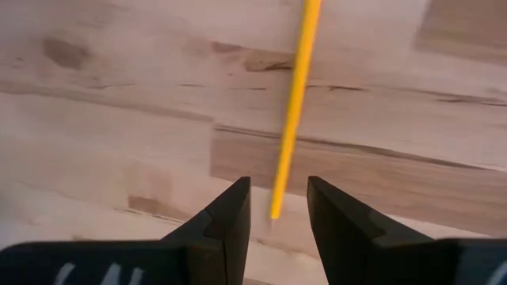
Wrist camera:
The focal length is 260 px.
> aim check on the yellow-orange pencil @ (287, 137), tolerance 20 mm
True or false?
true
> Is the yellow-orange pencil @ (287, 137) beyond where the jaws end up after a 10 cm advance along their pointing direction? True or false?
false
